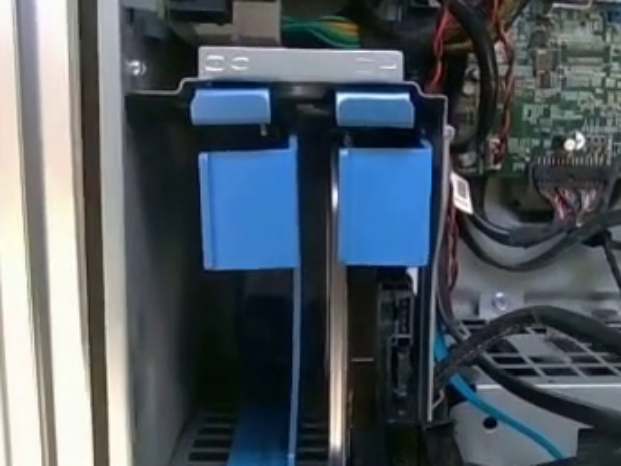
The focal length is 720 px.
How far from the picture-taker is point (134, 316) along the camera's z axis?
15.7 cm

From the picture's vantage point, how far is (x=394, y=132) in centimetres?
16.0

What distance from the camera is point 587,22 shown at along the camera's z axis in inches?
11.22

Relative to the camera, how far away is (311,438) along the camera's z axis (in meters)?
0.198

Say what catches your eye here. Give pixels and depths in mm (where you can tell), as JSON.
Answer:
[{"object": "disk", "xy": [387, 203], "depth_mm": 157}, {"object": "black wire connector", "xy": [398, 335]}]

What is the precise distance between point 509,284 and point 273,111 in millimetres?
183

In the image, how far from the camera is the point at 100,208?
0.146 m

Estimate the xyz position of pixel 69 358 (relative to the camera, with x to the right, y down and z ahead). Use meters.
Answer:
(-0.107, 0.056, 0.321)

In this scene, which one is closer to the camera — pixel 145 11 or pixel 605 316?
pixel 145 11

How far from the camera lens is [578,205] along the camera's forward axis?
11.44 inches

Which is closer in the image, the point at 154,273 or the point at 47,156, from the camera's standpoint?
the point at 154,273

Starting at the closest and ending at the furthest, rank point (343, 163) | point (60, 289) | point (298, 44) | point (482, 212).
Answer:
point (343, 163) → point (298, 44) → point (482, 212) → point (60, 289)

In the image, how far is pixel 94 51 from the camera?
14.2cm

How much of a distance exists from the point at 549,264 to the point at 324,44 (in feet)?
0.475

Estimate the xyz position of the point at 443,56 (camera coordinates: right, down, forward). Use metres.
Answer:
(0.045, -0.060, 0.242)

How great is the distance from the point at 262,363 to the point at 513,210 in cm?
12.4

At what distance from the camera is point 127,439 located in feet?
0.507

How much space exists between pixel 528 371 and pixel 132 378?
13.9cm
